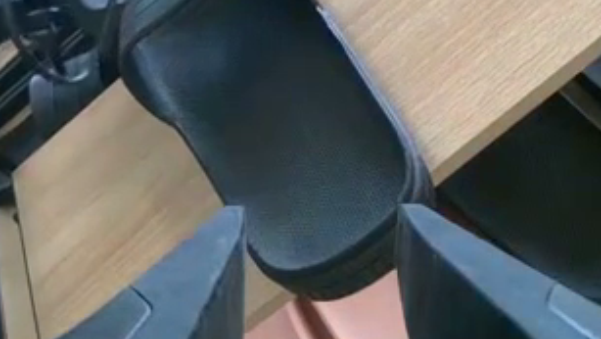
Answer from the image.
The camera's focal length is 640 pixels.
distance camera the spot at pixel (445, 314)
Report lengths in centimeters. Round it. 9 cm, roughly.
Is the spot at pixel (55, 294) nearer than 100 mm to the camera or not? no
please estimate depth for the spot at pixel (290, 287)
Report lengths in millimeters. Around 243 mm.
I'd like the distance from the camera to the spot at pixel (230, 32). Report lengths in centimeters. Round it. About 30 cm from the camera.
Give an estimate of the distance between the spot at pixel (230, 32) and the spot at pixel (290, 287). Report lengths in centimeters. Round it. Best guess: 13 cm.
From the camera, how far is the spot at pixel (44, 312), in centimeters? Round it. Approximately 34 cm.
